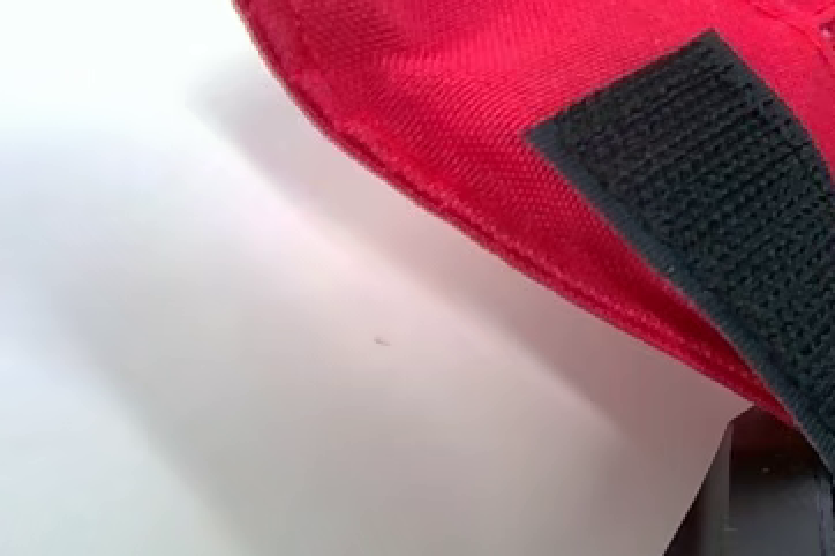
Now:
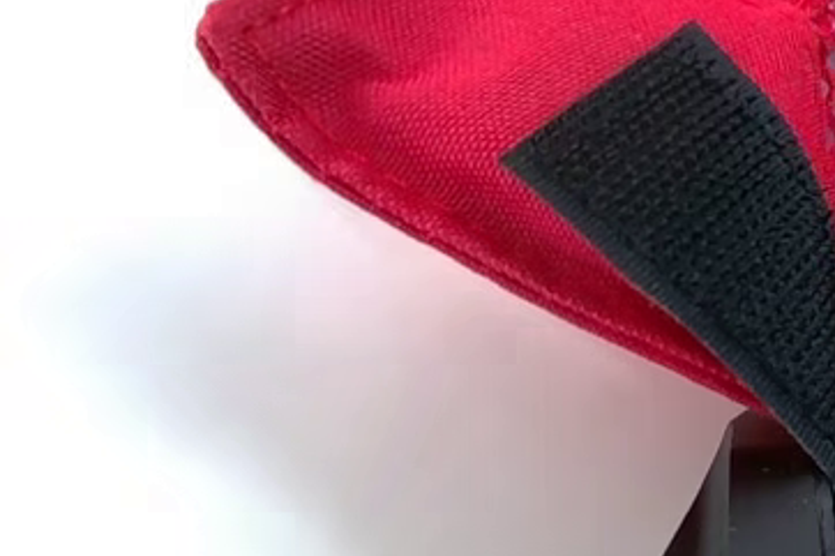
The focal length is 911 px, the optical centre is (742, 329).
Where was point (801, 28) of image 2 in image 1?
moved
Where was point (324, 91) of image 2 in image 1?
moved
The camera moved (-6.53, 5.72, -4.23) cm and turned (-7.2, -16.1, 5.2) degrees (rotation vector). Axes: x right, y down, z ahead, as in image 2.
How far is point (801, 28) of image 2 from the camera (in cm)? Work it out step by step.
Match in image 1: it moved, so can't triangulate
Estimated depth ≈ 11.4 cm
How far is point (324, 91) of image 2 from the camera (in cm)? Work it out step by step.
Match in image 1: it moved, so can't triangulate
Estimated depth ≈ 8.3 cm
